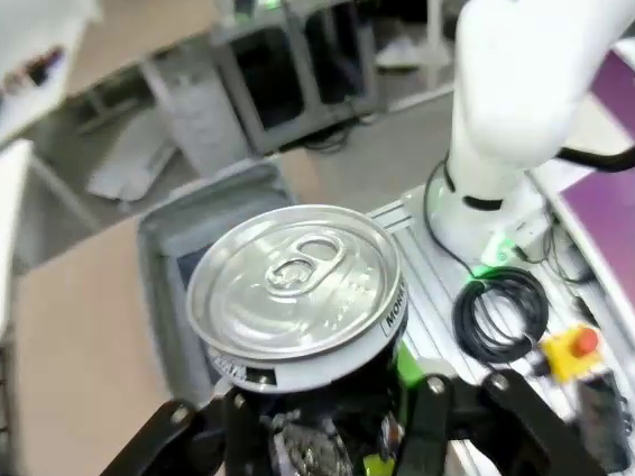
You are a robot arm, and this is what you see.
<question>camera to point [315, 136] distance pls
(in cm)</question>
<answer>About 196.5 centimetres.</answer>
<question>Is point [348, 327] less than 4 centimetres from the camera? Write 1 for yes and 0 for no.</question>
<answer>0</answer>
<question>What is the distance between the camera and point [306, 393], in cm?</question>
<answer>About 9.7 centimetres.</answer>
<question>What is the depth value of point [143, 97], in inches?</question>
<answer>About 93.3 inches.</answer>
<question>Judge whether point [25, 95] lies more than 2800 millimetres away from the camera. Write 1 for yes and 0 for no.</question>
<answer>0</answer>
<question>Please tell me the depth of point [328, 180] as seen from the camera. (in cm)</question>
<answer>About 181.4 centimetres.</answer>
